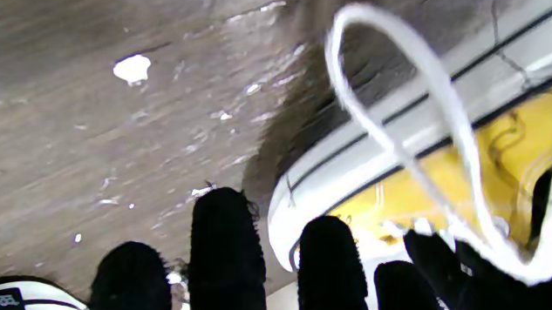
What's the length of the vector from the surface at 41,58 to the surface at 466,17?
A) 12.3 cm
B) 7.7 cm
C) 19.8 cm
C) 19.8 cm
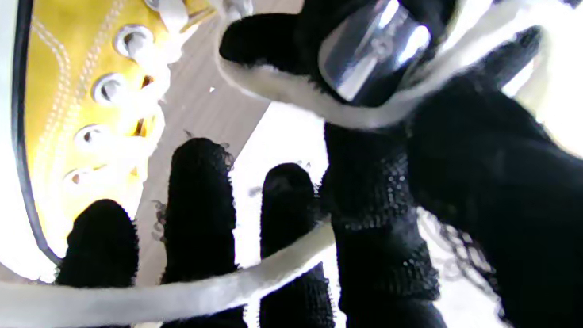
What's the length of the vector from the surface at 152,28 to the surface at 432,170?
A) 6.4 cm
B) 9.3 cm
B) 9.3 cm
